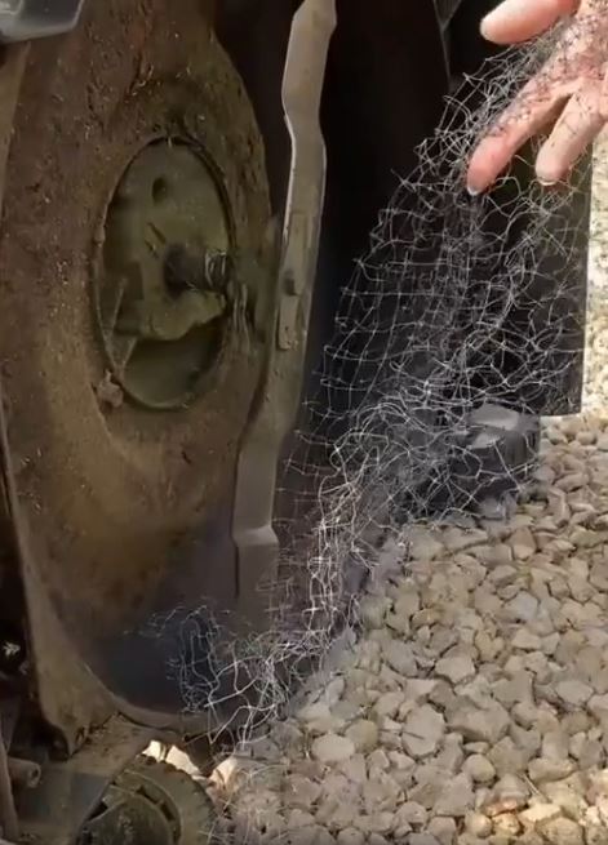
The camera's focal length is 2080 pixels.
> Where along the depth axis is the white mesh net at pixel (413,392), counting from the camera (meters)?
I'd say 1.289 m.
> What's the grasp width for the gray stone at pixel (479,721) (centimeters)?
I'd put it at 2.3 cm.
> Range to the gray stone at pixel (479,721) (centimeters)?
About 115.7 cm from the camera.
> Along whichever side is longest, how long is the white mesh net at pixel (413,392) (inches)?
Somewhere around 18.6 in.
